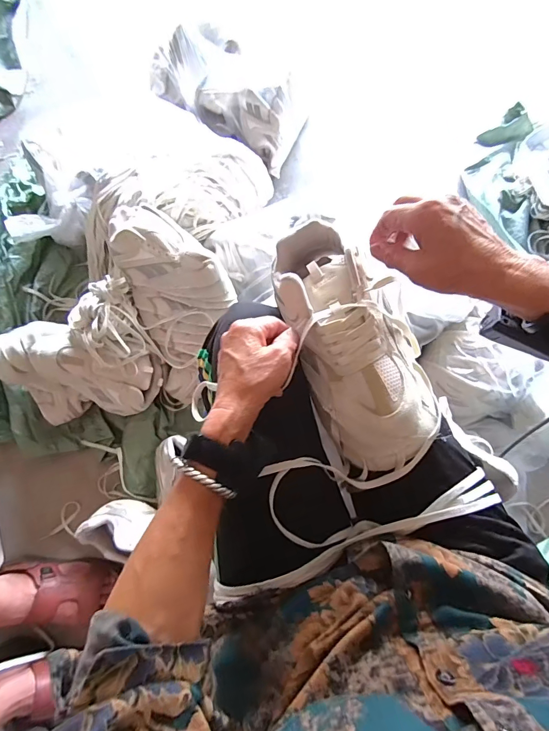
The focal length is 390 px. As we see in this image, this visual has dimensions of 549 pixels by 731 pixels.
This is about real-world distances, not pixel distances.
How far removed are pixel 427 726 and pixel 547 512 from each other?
69.2 cm

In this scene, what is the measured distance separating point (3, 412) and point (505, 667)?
101.1 cm

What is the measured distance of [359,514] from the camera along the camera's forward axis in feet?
1.54

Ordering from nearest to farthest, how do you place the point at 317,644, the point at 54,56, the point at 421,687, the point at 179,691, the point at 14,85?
the point at 179,691 < the point at 421,687 < the point at 317,644 < the point at 14,85 < the point at 54,56

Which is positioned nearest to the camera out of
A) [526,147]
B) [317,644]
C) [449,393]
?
[317,644]

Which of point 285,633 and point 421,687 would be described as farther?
point 285,633

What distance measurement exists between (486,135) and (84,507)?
1.34 metres

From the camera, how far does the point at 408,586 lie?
31.0 cm

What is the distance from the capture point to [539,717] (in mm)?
188

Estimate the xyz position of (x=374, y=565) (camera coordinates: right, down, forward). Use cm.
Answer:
(8.7, 17.4, 33.8)

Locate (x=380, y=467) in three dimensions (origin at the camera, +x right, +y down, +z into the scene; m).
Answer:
(0.108, 0.105, 0.396)

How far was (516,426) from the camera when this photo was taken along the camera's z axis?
759 mm

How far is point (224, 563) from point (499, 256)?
379 mm

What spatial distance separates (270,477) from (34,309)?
0.85 meters

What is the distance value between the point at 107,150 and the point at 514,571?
104.4 cm

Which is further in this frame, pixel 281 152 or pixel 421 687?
pixel 281 152

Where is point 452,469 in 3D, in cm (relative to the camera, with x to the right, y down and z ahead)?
(17.8, 10.4, 38.7)

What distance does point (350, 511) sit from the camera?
46.8 cm

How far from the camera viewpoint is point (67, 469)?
0.86 metres

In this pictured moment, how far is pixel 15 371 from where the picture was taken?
773mm

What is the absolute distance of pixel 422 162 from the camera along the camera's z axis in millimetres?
1095

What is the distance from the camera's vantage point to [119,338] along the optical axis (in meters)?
0.72
